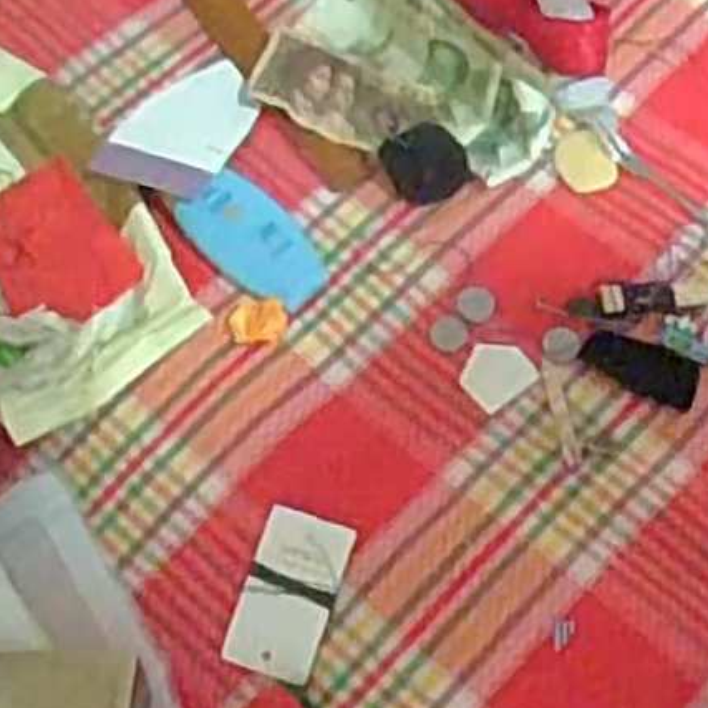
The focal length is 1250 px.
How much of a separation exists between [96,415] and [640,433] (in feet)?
0.85

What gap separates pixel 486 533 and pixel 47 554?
0.20 metres

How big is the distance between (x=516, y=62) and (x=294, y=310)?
0.18m

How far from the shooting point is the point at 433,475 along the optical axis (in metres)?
0.58

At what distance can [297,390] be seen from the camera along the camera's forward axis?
0.61m

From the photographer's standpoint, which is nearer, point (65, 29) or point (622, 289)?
point (622, 289)

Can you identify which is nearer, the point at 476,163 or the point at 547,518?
the point at 547,518

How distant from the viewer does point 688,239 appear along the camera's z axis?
2.032 feet

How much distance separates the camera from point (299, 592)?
1.846 ft

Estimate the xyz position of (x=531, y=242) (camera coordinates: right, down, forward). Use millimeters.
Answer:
(90, -56, 628)

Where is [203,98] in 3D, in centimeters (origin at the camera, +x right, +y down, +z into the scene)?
(-8.0, -13.6, 66.8)

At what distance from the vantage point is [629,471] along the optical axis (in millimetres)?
575

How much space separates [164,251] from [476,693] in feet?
0.85

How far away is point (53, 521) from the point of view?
0.59 m

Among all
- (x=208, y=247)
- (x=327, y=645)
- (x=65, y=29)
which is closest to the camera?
(x=327, y=645)

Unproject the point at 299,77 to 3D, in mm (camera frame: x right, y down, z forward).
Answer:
(-29, -148, 668)

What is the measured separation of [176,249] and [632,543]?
261 millimetres

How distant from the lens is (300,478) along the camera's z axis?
0.58 m

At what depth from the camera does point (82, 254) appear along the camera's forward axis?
0.61 metres

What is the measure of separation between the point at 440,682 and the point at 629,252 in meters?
0.24

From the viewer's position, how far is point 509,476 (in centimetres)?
57.8

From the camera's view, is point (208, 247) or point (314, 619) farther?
point (208, 247)

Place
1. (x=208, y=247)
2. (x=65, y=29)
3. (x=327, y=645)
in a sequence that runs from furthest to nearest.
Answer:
(x=65, y=29) > (x=208, y=247) > (x=327, y=645)
